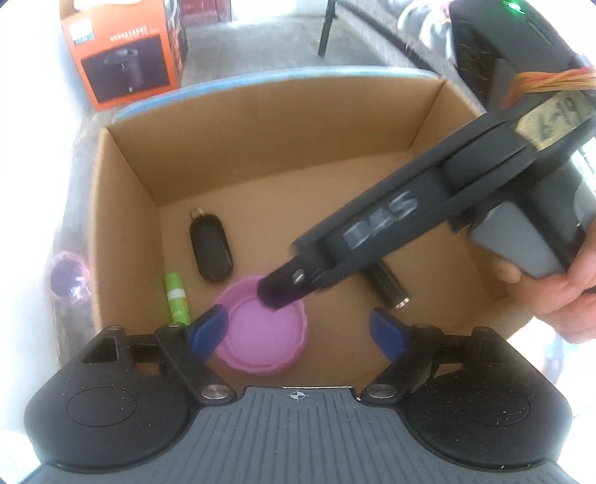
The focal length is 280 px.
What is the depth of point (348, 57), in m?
1.18
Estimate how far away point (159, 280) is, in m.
0.19
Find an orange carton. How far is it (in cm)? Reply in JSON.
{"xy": [123, 56], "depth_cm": 70.6}
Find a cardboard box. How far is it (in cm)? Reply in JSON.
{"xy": [268, 149], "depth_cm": 21.4}
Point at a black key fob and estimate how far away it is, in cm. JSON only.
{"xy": [211, 246], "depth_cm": 21.5}
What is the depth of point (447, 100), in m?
0.22
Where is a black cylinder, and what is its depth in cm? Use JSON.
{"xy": [387, 287], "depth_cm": 21.3}
